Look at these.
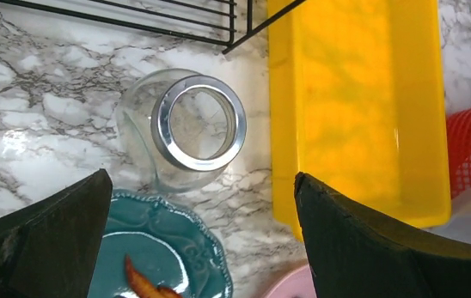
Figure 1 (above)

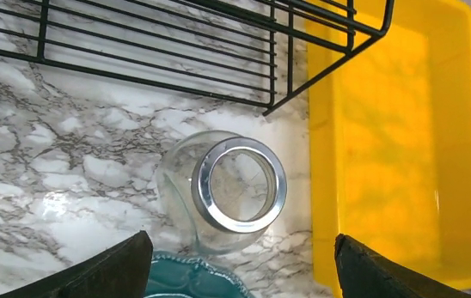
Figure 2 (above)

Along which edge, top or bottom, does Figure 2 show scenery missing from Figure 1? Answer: top
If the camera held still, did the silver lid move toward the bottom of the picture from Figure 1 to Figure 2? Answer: yes
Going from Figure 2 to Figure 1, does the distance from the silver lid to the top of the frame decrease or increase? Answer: decrease
